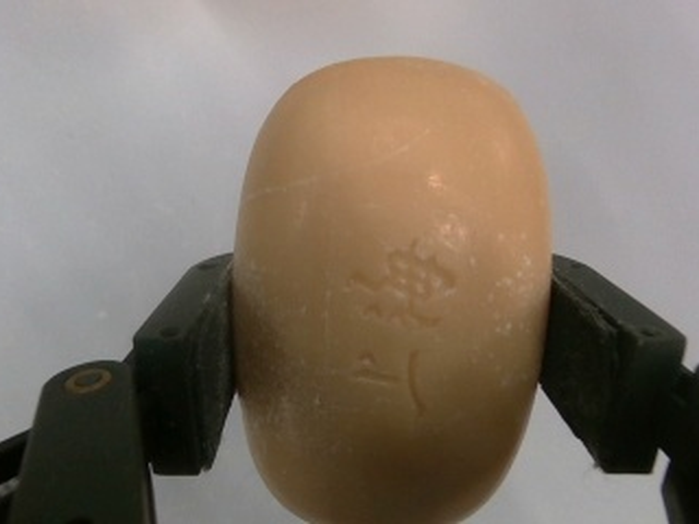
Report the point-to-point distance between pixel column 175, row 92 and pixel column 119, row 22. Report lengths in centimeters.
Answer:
2.8 cm
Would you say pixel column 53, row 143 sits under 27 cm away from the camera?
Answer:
Yes
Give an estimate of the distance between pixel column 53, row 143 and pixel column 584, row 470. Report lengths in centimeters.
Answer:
20.9 cm
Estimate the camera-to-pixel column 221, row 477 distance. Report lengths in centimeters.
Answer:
15.9 cm
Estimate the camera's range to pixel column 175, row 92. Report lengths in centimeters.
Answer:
15.0 cm
